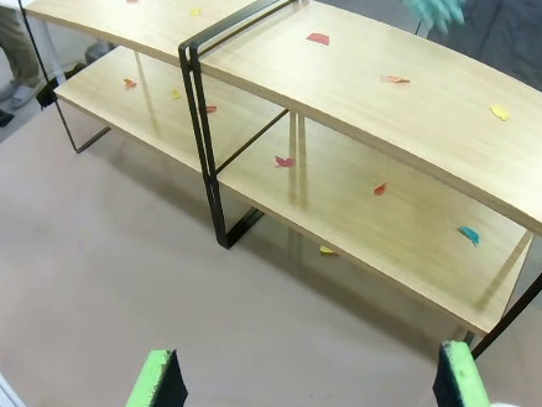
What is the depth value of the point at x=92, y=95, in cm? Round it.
Around 73 cm.

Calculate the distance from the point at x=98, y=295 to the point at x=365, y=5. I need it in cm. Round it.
Around 292 cm.

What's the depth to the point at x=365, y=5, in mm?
Around 2937 mm.

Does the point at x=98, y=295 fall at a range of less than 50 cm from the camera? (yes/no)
No.

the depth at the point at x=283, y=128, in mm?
Around 655 mm.

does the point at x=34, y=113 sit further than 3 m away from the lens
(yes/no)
No.

